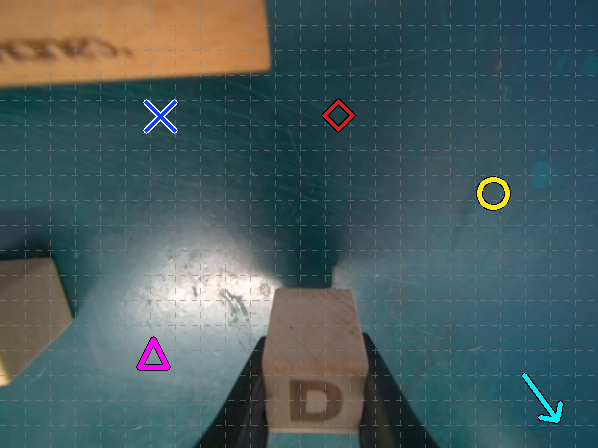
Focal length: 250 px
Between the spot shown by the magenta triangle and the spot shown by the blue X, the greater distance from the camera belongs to the spot shown by the magenta triangle.
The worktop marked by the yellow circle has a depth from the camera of 0.119 m.
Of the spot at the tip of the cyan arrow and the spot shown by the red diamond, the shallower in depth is the spot shown by the red diamond.
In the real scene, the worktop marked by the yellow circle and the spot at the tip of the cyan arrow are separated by 0.176 m, point to point.
